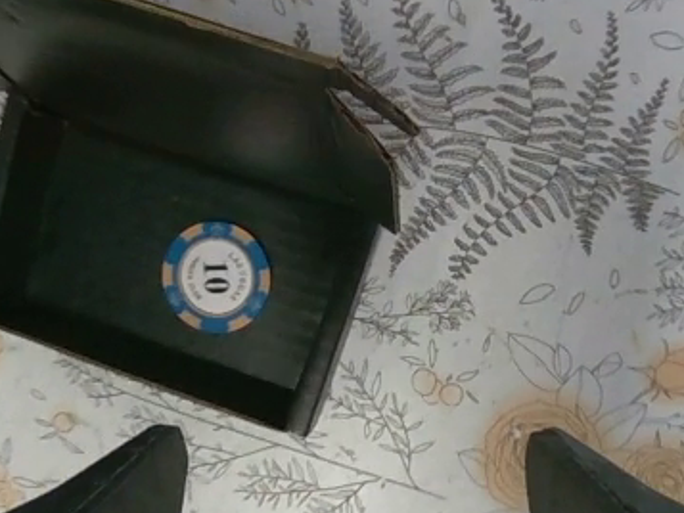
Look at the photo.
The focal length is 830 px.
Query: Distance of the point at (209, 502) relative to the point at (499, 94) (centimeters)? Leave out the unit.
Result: 18.1
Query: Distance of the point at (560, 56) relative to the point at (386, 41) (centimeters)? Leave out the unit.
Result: 5.9
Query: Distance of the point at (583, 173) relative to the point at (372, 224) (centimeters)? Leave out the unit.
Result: 7.4
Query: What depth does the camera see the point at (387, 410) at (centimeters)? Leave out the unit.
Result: 29.4
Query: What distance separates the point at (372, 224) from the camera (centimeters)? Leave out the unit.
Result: 26.7
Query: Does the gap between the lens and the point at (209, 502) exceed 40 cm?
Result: No
